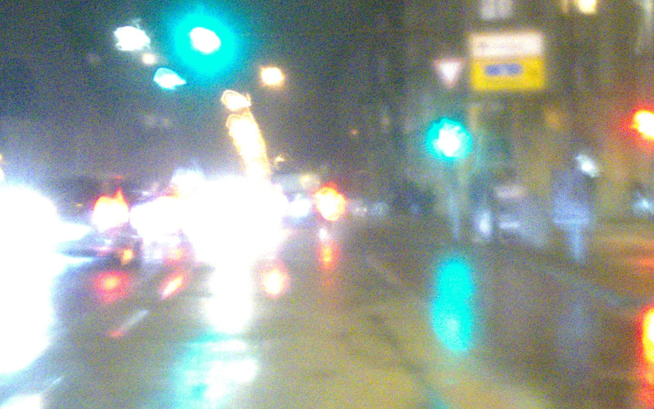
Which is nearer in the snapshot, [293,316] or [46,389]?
[46,389]

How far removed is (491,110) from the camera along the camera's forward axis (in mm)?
29347

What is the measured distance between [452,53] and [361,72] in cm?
235

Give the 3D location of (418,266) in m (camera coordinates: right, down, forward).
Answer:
(1.91, 1.28, 29.42)

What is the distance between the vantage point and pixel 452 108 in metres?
35.8

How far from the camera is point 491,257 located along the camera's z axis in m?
29.3

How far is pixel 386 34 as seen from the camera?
35970 mm

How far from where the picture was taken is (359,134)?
118ft

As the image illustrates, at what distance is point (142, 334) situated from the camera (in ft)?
48.2

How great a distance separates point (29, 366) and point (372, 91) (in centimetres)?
1799

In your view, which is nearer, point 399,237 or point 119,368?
point 119,368

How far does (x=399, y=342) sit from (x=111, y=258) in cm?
1486

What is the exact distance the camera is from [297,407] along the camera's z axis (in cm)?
953

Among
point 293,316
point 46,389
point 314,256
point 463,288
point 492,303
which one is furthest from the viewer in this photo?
point 314,256

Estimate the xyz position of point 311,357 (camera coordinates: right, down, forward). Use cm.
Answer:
(-13, 134, 1249)

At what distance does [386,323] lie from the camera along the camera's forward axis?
49.1 feet

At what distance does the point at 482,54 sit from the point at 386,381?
1933 cm

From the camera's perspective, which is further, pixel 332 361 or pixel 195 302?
pixel 195 302

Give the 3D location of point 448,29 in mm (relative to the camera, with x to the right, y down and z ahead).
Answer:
(3092, -4386, 35665)

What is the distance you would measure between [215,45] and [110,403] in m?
28.7

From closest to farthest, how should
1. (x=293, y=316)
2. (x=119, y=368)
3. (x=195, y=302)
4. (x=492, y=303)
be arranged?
(x=119, y=368)
(x=293, y=316)
(x=195, y=302)
(x=492, y=303)

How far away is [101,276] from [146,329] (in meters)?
12.6

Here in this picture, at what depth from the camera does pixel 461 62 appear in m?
35.7
